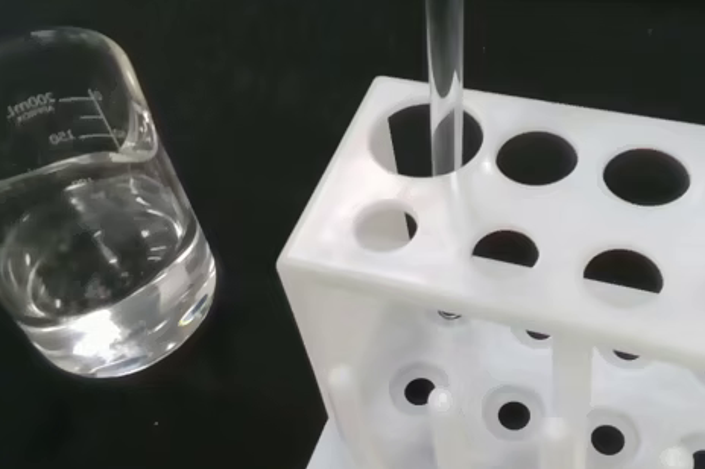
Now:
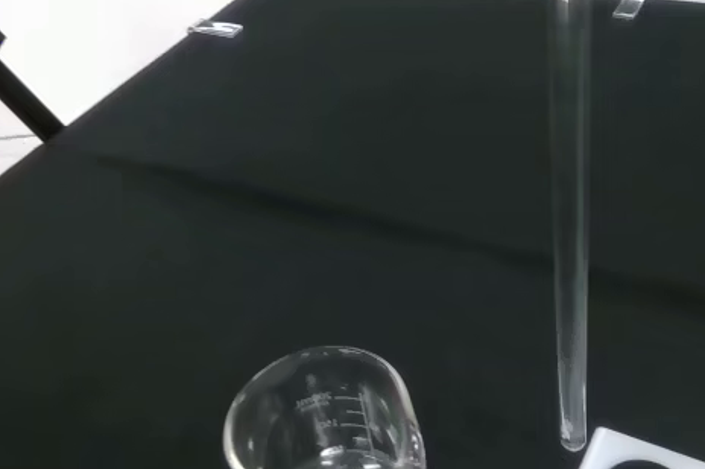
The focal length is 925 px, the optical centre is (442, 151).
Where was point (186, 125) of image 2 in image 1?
out of view
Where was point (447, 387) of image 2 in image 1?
[238, 108]
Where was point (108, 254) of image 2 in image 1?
out of view
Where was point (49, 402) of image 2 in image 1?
out of view
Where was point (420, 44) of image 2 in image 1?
out of view
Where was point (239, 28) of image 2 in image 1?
out of view
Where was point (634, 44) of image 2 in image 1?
out of view
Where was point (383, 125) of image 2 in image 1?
out of view
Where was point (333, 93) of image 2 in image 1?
out of view
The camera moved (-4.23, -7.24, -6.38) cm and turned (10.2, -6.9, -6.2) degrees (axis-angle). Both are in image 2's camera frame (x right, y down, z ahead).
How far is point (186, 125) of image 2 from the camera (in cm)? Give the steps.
In image 1: out of view, so can't triangulate
Depth by eye ≈ 68.0 cm
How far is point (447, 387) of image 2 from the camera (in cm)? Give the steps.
In image 1: (238, 108)
Lens distortion: small
With the camera's turn undone = (238, 108) rotated by (-10.2, 6.9, 6.2) degrees = (348, 257)
Disparity in y = 257 - 387 = -130 px
Pixels from centre = 257 - 151 = 106 px
Depth = (focal length · move down - pixels from centre · move ahead) / disparity = (925 · (-7.24) - 106 · (-6.38)) / (-130) = (-6697 - (-676.28)) / (-130) = -6020.72 / (-130) = 46.3 cm
